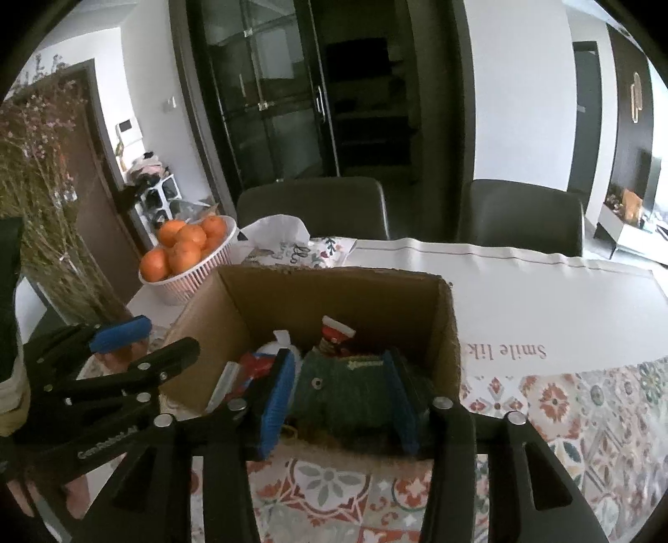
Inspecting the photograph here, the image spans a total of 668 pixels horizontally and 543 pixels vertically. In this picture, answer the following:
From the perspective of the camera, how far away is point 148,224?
1513mm

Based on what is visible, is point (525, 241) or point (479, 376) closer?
point (479, 376)

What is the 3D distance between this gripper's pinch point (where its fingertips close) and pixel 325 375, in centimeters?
9.7

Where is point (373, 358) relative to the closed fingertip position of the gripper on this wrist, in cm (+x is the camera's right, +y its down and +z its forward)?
(3.2, 2.8, 9.8)

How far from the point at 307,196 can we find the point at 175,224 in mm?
326

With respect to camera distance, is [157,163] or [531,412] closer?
[531,412]

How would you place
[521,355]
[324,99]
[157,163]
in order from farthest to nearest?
[157,163]
[324,99]
[521,355]

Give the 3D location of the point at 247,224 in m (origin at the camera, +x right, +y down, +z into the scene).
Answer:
(-0.225, -0.158, 0.599)

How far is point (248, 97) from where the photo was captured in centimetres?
112.1

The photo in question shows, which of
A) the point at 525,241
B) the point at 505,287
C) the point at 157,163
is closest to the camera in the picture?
the point at 505,287

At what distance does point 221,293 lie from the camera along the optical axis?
0.878 feet

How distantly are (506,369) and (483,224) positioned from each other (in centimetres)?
33.8

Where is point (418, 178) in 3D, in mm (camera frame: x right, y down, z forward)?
(476, -643, 1373)

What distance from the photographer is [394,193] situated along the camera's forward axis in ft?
4.84

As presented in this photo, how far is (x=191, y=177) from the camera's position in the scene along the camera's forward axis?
4.691 ft

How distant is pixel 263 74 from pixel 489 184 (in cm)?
132.3

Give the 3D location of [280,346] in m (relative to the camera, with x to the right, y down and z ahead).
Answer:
(-0.060, 0.062, 0.261)

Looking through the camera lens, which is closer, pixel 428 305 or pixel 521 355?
pixel 428 305

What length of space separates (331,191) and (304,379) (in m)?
0.42

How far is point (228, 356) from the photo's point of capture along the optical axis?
11.01 inches

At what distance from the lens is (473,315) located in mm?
347

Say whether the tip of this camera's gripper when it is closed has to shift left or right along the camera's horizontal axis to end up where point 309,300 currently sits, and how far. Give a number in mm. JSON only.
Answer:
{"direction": "left", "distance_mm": 29}

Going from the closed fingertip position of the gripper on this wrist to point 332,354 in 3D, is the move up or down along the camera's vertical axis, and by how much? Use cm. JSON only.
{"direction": "down", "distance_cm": 2.9}

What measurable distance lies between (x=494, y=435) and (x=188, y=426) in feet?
0.35

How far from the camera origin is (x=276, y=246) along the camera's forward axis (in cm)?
43.0

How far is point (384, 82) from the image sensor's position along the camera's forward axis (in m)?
1.03

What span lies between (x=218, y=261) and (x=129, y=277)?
174.7 centimetres
